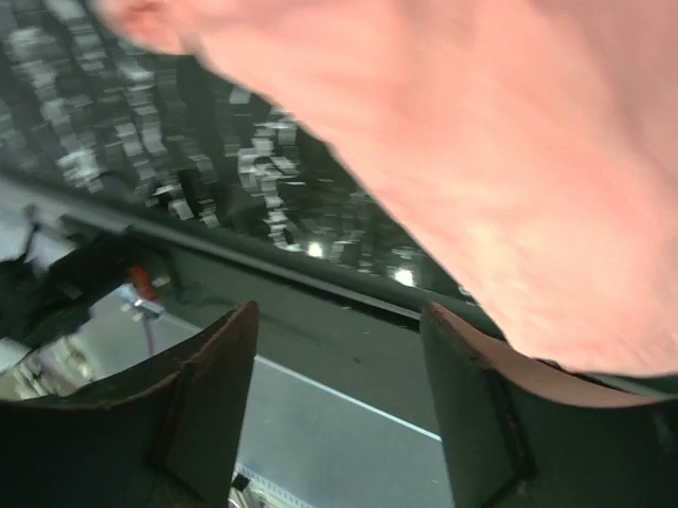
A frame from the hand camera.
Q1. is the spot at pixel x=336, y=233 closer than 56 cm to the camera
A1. yes

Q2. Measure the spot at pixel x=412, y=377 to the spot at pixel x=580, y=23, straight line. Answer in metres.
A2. 0.273 m

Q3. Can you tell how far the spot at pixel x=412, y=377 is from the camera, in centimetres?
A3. 35.4 cm

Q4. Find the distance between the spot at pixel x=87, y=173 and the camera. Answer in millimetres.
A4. 437 mm

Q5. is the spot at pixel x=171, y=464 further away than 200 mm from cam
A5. no

